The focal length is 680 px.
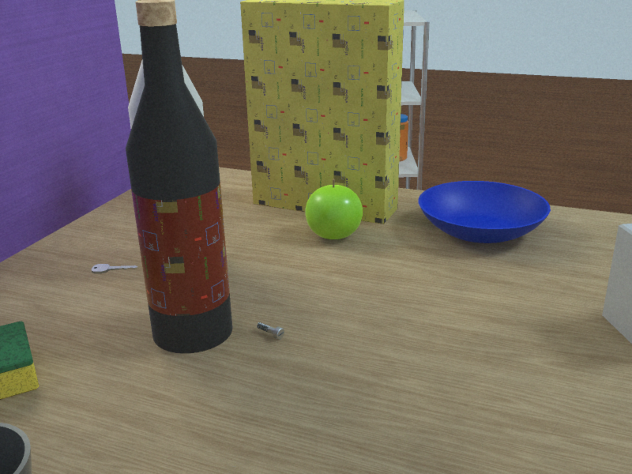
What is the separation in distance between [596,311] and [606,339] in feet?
0.163

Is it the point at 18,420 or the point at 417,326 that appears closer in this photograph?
the point at 18,420

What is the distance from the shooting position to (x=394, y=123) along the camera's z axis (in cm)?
84.4

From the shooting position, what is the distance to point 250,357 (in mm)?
608

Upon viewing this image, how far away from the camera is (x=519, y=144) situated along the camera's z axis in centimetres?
335.9

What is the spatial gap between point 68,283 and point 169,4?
35.9 centimetres

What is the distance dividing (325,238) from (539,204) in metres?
0.270

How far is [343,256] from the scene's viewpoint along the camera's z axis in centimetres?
78.9

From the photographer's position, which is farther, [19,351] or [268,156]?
[268,156]

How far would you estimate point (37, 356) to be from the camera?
616mm

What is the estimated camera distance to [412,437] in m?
0.509

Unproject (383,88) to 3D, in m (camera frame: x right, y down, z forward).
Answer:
(0.080, -0.176, 0.798)

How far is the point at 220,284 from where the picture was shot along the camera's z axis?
0.608 metres

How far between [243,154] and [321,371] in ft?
9.147

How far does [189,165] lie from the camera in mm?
546

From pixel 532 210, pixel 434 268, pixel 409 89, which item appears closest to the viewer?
pixel 434 268

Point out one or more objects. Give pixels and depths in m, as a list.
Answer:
- bolt (275, 332): 0.628 m
- bottle (177, 197): 0.553 m

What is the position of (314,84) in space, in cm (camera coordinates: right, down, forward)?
(-0.1, -18.7, 83.3)
